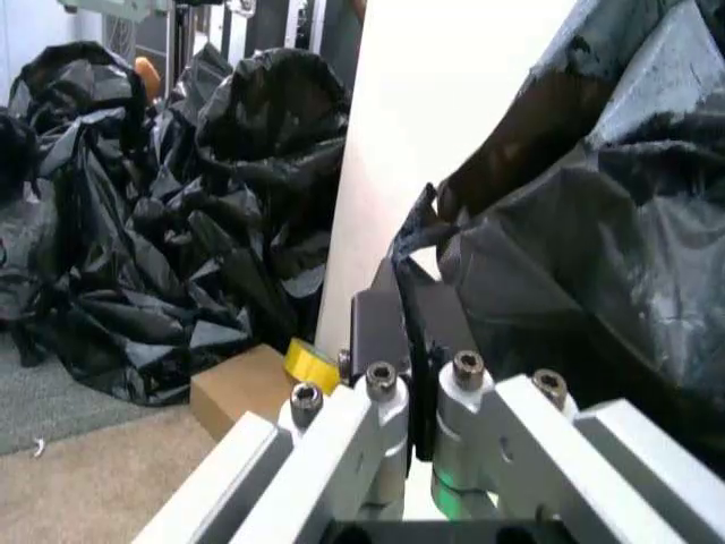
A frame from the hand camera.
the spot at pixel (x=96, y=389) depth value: 25 in
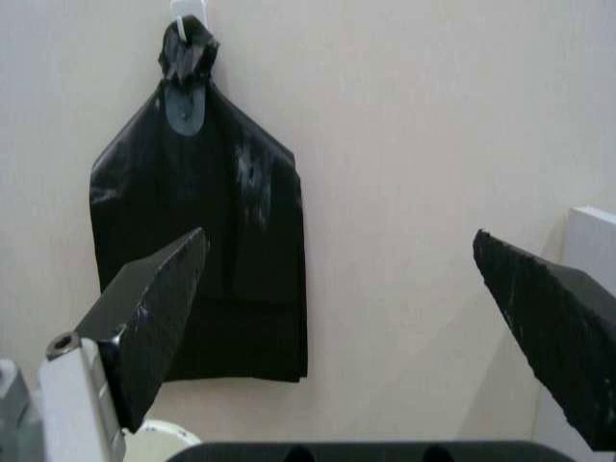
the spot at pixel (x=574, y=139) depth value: 17 in
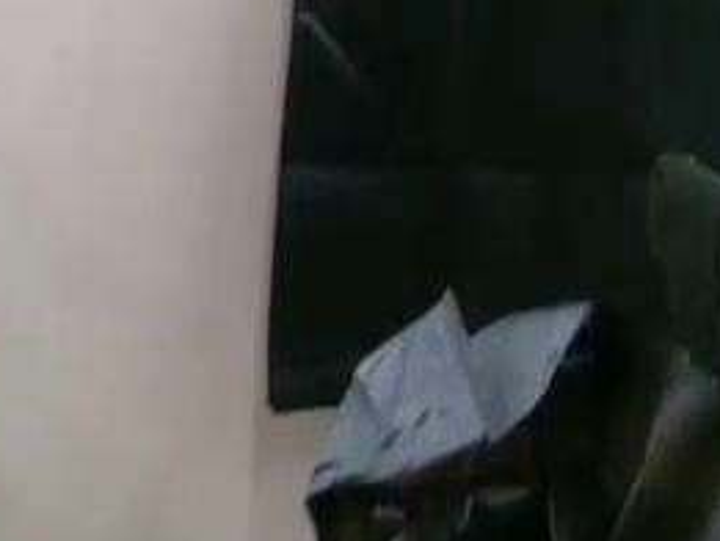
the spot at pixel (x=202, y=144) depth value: 20 in
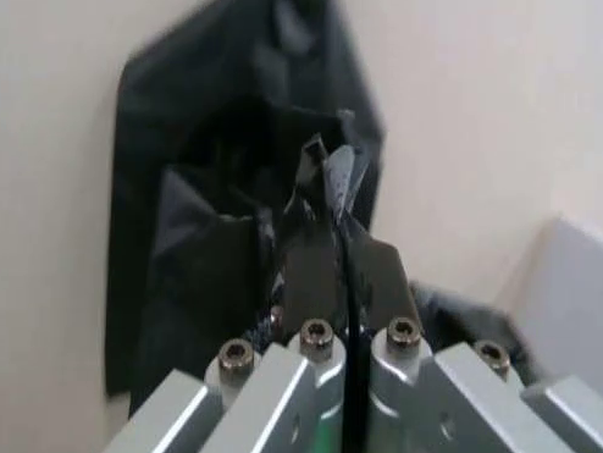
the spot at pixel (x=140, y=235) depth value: 14 in
